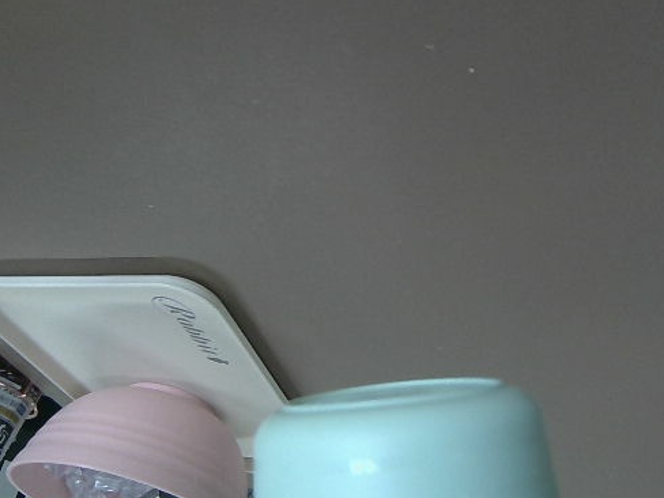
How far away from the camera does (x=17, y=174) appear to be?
1.241 ft

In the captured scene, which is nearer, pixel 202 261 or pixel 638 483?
pixel 202 261

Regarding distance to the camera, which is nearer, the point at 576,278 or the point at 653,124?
the point at 653,124

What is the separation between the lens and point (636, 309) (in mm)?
346

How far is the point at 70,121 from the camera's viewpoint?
0.33 m

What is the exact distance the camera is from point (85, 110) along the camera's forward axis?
12.83 inches

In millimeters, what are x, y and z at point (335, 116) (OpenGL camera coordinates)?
(2, 61, -290)

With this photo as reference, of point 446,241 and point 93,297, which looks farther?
point 93,297

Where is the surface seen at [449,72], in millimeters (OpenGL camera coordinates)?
(48, 73, -259)

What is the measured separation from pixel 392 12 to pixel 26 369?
1.667 feet

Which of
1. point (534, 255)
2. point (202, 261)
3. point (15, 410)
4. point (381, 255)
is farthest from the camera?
point (15, 410)

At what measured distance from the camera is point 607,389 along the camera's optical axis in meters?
0.41

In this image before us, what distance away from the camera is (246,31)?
267 millimetres

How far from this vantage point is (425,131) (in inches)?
11.22

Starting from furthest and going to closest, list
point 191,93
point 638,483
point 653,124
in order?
point 638,483 > point 191,93 > point 653,124

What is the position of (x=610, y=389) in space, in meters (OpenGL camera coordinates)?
(0.186, -0.094, -0.412)

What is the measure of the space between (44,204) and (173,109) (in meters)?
0.14

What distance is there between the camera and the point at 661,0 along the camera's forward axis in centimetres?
21.6

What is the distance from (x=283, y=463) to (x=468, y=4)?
0.636 feet

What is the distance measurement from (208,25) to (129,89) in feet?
0.20

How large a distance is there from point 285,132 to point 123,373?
0.34 metres

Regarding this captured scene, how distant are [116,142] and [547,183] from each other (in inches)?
8.65

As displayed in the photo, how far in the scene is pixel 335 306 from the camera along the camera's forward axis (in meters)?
0.41
